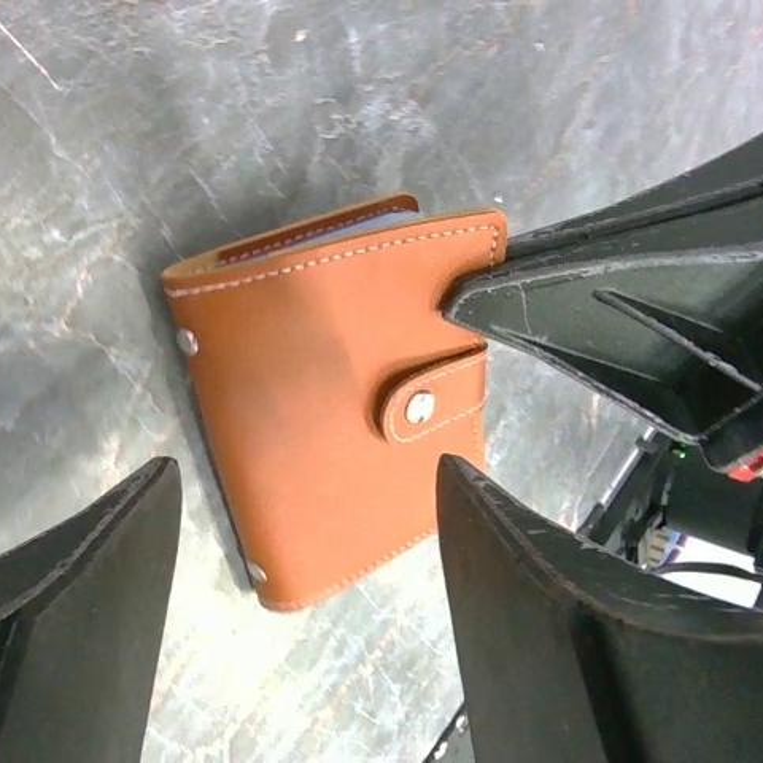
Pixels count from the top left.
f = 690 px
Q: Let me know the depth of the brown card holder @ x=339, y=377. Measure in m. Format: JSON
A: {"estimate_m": 0.171}
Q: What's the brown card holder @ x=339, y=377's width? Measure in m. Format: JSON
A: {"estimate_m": 0.079}
